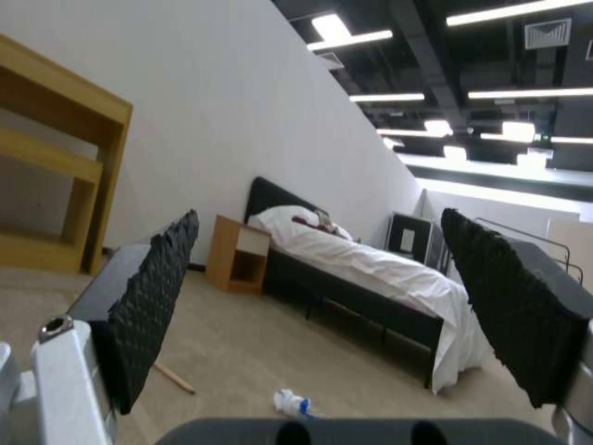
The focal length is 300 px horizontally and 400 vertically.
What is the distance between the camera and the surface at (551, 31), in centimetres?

I'd say 404.2 cm.

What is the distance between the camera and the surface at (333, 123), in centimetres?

I'd say 383.8 cm.

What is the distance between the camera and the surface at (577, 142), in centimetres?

I'd say 586.2 cm.

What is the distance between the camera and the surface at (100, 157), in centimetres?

I'd say 186.4 cm.

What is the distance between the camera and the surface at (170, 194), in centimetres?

I'd say 238.3 cm.

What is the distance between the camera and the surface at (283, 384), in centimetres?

I'd say 121.8 cm.

